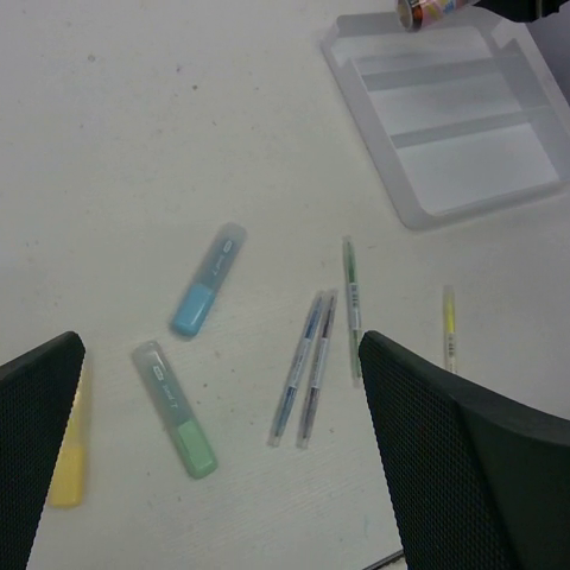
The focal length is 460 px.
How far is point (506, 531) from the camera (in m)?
0.071
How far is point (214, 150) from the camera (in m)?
0.474
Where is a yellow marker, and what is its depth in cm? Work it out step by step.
Position in the image: (65, 489)
Edges: (63, 507), (91, 367)
Size in pixels = sqrt((91 - 63)^2 + (507 - 367)^2) = 143 px
Physical size: about 10.5 cm
Distance from the camera = focal length * physical size / size in pixels = 460 * 10.5 / 143 = 33.8 cm
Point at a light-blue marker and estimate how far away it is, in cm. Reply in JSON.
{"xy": [211, 273], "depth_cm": 41.8}
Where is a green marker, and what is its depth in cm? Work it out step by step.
Position in the image: (188, 436)
Edges: (142, 344), (206, 474)
Size in pixels = sqrt((206 - 142)^2 + (474 - 344)^2) = 145 px
Physical size: about 11.8 cm
Distance from the camera = focal length * physical size / size in pixels = 460 * 11.8 / 145 = 37.4 cm
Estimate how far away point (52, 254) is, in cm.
40.0
